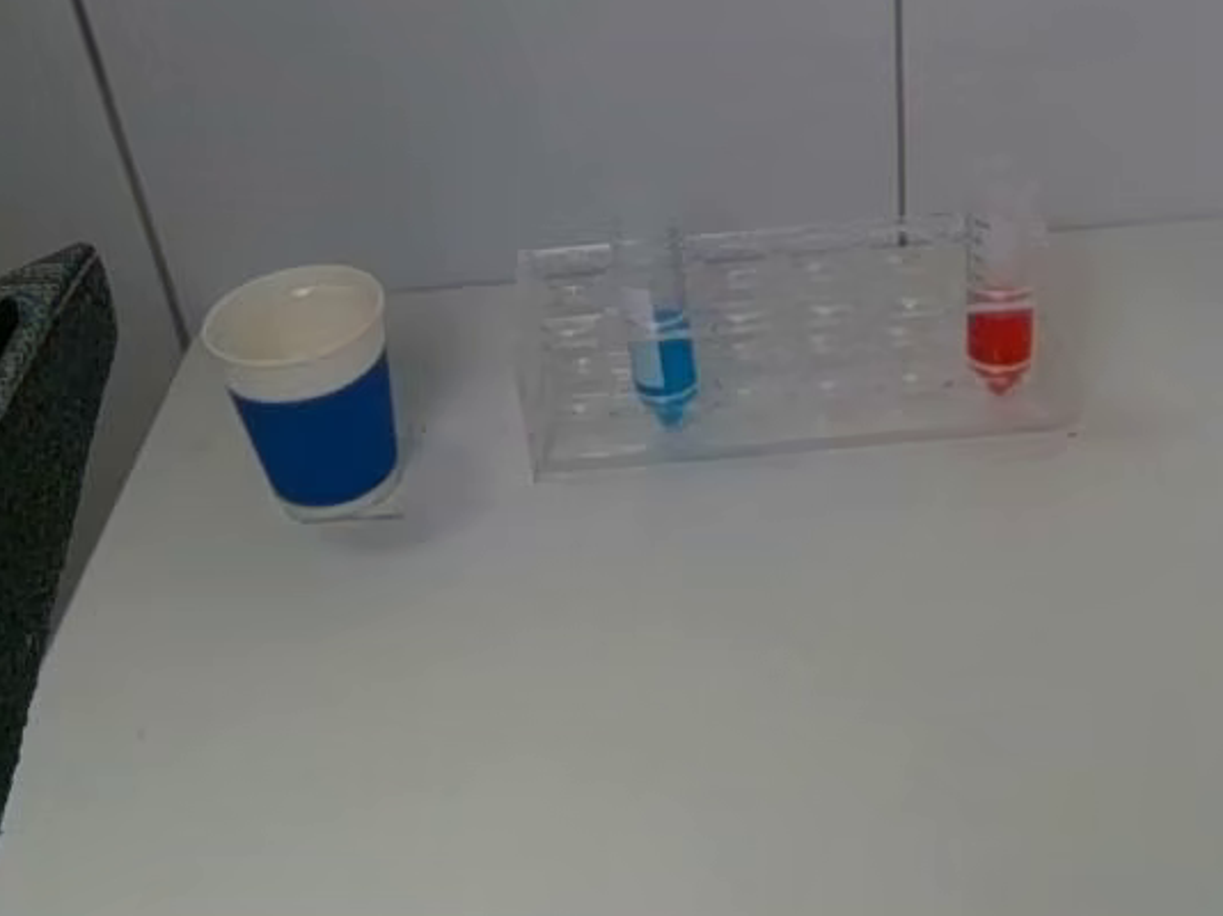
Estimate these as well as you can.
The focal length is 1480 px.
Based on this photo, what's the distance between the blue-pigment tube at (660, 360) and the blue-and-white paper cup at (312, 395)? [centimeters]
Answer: My estimate is 15.4cm.
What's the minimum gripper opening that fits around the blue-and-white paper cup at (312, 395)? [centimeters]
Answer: Approximately 7.0cm.
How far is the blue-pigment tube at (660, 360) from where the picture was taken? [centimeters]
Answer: Approximately 66.3cm.
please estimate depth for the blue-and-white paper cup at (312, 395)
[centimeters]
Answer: Roughly 62.5cm from the viewpoint.
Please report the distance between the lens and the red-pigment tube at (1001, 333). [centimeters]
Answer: That's 63.1cm.
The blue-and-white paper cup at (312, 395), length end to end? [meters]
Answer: 0.111m, roughly.
